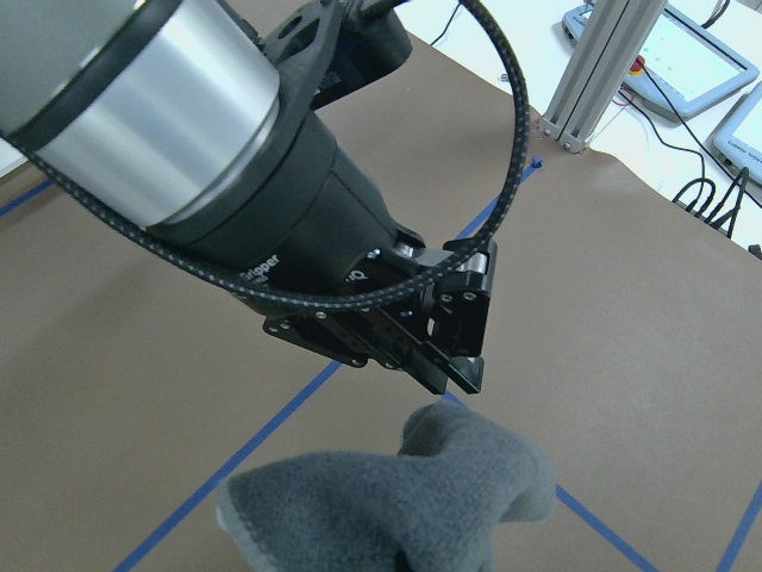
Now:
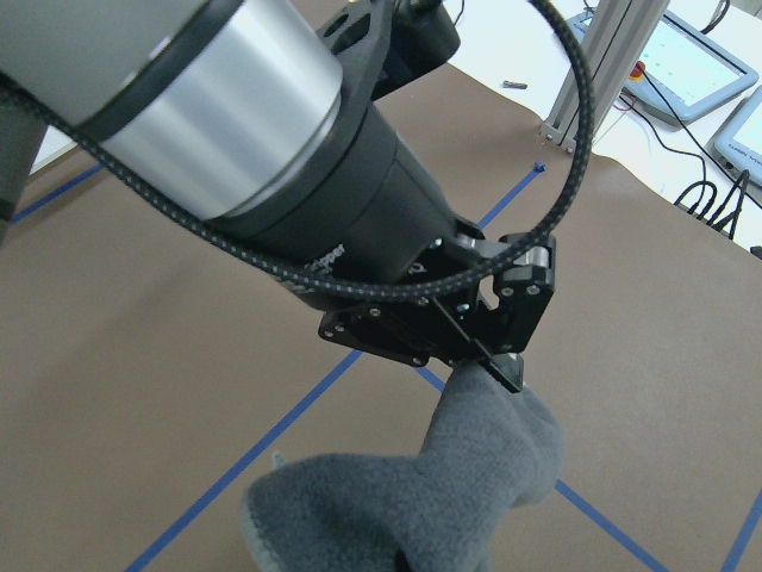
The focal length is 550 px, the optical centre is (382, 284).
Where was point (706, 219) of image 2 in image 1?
[704, 217]
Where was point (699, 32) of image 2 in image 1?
[700, 27]
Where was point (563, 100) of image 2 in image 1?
[562, 94]
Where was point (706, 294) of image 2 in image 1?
[703, 293]
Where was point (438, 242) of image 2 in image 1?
moved
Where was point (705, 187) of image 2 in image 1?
[704, 185]
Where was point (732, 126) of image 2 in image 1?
[732, 123]
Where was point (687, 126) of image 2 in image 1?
[686, 122]
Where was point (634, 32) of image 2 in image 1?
[634, 26]
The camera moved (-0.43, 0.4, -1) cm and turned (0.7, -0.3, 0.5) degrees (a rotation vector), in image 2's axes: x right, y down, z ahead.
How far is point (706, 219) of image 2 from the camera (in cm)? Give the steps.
Same point in image 1: (704, 217)
Lens distortion: small
Without the rotation = (704, 217) rotated by (-0.7, 0.3, -0.5) degrees = (707, 221)
Shift in y = 221 - 219 = 2 px, too small to triangulate
Depth by eye ~ 77.3 cm
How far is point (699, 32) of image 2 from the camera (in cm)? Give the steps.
Same point in image 1: (700, 27)
Lens distortion: small
Without the rotation = (700, 27) rotated by (-0.7, 0.3, -0.5) degrees = (700, 32)
Shift in x = 700 - 699 = 1 px, too small to triangulate
Depth by eye ~ 101.1 cm
